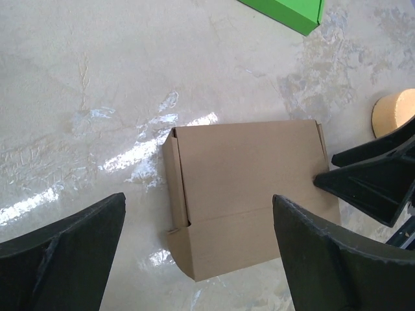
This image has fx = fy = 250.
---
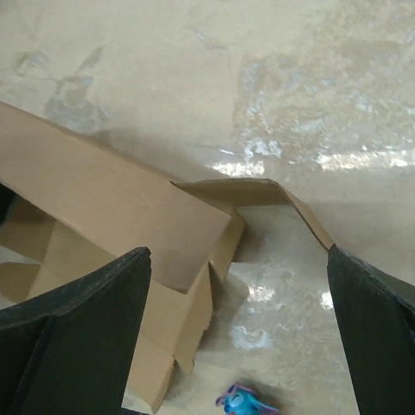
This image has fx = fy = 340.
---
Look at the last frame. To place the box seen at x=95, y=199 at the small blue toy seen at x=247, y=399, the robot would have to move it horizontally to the right in the image.
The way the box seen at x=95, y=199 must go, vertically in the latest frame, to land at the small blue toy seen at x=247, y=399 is down.
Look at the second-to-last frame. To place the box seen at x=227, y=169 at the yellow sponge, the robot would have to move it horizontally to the right in the image.
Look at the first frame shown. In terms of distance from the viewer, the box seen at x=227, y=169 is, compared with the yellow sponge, closer.
